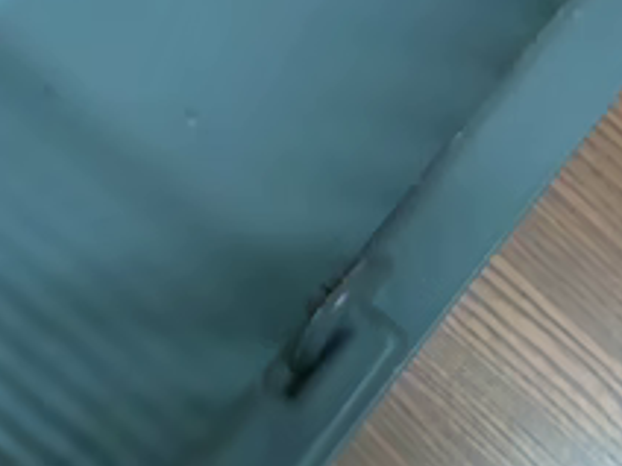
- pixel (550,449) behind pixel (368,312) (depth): 25.8 cm
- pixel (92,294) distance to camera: 41.3 cm
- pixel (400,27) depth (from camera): 42.9 cm
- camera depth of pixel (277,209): 41.5 cm
